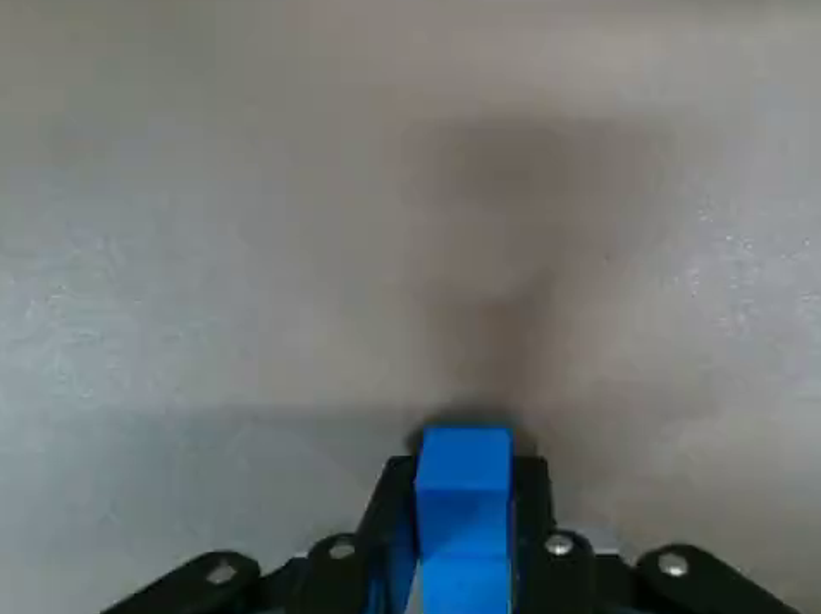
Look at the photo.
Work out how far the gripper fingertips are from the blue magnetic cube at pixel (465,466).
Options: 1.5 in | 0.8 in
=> 0.8 in
